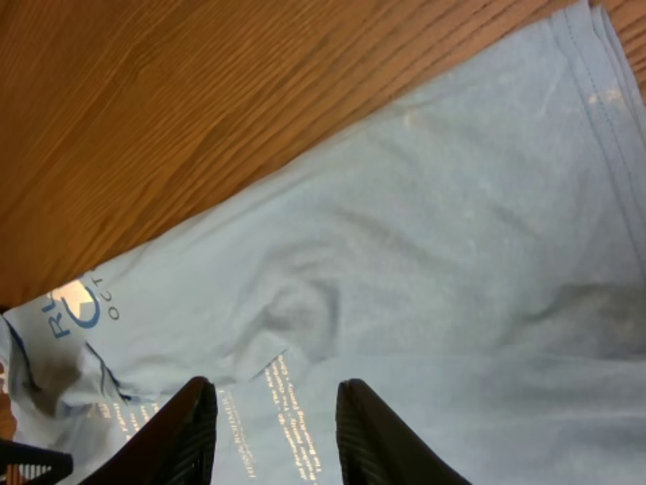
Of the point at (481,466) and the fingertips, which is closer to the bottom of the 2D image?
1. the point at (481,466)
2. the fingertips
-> 1
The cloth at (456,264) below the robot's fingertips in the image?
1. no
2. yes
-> 1
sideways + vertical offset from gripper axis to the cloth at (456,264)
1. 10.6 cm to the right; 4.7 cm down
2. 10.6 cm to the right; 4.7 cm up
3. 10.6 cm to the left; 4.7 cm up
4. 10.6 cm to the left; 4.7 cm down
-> 1
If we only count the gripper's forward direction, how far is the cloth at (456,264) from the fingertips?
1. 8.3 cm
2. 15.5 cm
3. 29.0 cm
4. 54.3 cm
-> 2
